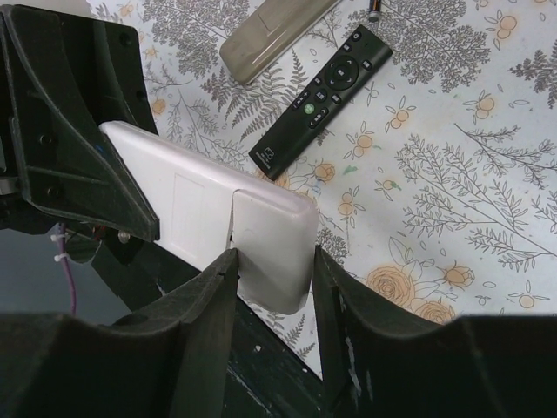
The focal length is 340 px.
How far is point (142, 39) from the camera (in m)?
0.411
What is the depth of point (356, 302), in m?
0.087
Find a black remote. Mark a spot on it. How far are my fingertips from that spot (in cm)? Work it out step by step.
Where the fingertips would meet: at (275, 256), depth ~ 14.9 cm
Black remote: at (364, 52), depth ~ 28.3 cm
Ahead = object depth - fingertip depth = 28.3 - 14.9 = 13.4 cm
Right of the fingertips ~ 7.3 cm
Down from the fingertips ~ -15.3 cm
Straight-line distance = sqrt(ahead**2 + right**2 + down**2) = sqrt(13.4**2 + 7.3**2 + (-15.3)**2) = 21.6 cm
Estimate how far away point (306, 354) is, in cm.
32.2
